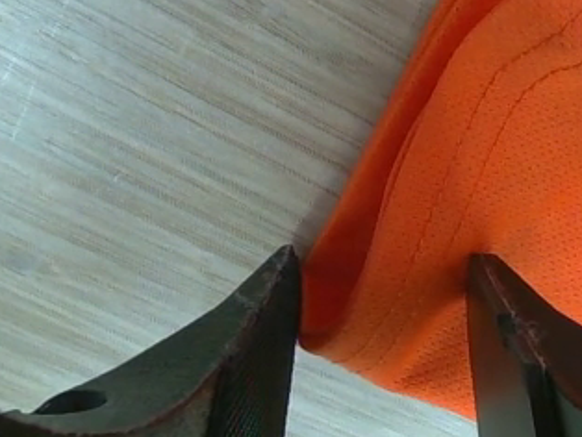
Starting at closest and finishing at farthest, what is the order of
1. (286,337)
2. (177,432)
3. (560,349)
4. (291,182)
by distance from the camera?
(177,432)
(560,349)
(286,337)
(291,182)

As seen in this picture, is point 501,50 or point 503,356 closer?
point 503,356

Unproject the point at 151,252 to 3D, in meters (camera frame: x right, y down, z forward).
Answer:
(-0.028, 0.007, 0.156)

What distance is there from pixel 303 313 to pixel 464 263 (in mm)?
36

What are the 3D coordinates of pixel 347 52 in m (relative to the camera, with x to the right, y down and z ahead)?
(0.011, -0.032, 0.137)

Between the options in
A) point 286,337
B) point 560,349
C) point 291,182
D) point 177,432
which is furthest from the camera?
point 291,182

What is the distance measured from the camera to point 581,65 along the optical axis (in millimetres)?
134

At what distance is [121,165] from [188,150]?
1.3 centimetres

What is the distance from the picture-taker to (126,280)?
0.16 m

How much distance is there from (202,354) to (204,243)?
0.198ft

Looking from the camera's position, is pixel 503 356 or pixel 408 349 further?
pixel 408 349

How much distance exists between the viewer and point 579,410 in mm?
67

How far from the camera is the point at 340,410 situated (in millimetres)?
169

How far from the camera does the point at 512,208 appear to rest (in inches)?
5.76

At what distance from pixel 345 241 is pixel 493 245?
0.03m

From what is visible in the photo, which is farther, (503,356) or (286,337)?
(286,337)

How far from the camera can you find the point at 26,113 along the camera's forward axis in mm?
146

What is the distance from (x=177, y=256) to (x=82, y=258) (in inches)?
0.75

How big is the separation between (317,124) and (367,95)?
0.038 feet

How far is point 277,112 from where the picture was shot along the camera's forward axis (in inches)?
5.62

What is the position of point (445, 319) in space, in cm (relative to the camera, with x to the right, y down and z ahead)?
(3.4, 2.2, 15.7)

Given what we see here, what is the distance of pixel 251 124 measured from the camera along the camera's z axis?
0.14 m

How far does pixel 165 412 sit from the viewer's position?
0.07 m
